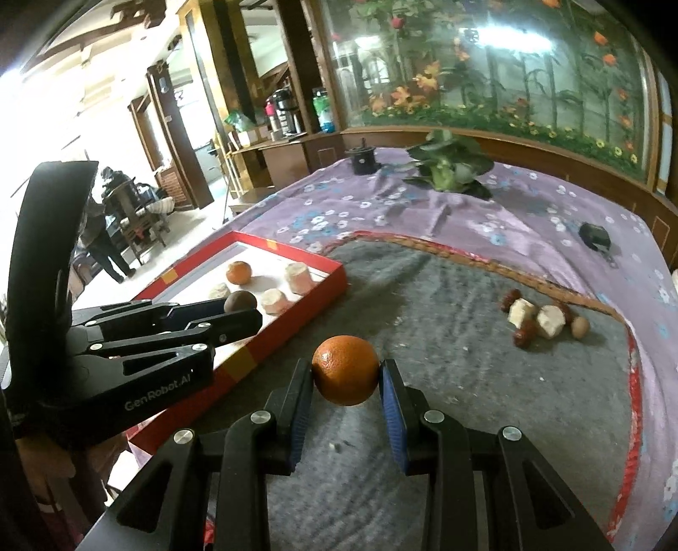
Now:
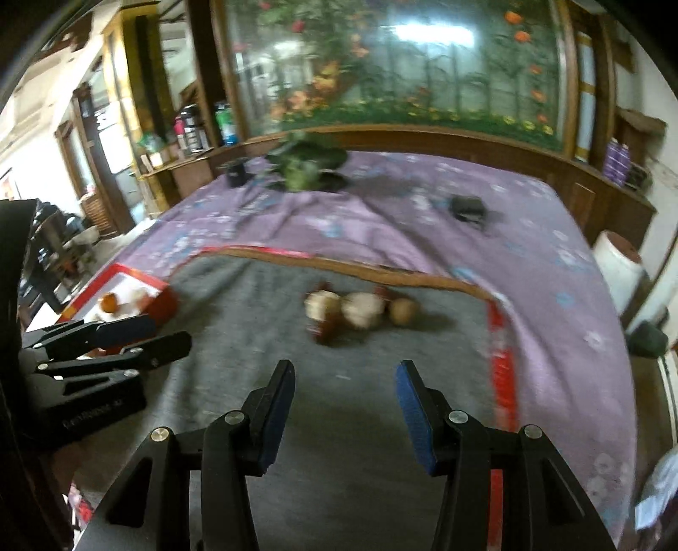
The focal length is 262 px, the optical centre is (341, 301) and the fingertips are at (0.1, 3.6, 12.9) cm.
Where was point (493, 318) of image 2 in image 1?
[629, 340]
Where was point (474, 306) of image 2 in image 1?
[618, 328]
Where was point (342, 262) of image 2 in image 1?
[519, 272]
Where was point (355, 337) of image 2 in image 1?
[545, 344]
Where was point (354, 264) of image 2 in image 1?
[529, 276]
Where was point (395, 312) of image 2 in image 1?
[575, 326]
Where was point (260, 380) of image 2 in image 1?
[468, 378]
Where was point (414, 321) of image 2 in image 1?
[584, 336]
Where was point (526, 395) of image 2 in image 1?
[645, 404]
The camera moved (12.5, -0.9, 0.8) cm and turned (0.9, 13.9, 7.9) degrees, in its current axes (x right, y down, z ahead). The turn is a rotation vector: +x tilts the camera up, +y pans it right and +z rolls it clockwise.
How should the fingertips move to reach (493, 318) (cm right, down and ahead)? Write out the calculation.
Same point in image 1: (629, 340)
Lens distortion: too large to triangulate
Depth by eye ≈ 18.9 cm
Right of the camera ≈ 12.5 cm
Down from the camera ≈ 1.4 cm
From the fingertips = (right, down, depth) − fingertips = (12.5, 1.4, 18.9) − (0.1, 3.6, 12.9) = (12.4, -2.2, 6.0) cm
Between the fingers? no
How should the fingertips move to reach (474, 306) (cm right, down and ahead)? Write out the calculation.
Same point in image 1: (618, 328)
Lens distortion: too large to triangulate
Depth by eye ≈ 20.1 cm
Right of the camera ≈ 11.2 cm
Down from the camera ≈ 0.4 cm
From the fingertips = (right, down, depth) − fingertips = (11.2, 0.4, 20.1) − (0.1, 3.6, 12.9) = (11.1, -3.2, 7.2) cm
Between the fingers? no
